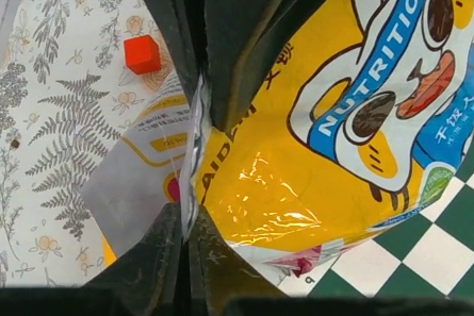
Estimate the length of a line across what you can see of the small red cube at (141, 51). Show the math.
Actual size ≈ 3.3 cm
Opposite edges: (138, 36), (145, 72)
Size in the image = √((145 - 138)² + (72 - 36)²) = 37 px
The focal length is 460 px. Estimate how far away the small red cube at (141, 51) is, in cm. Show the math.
Depth = focal length · actual size / size in the image = 460 · 3.3 / 37 = 41.0 cm
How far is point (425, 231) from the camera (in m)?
0.34
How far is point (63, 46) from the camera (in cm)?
45.8
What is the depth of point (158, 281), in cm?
8.4
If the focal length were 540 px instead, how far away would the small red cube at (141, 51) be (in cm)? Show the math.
Depth = focal length · actual size / size in the image = 540 · 3.3 / 37 = 48.2 cm
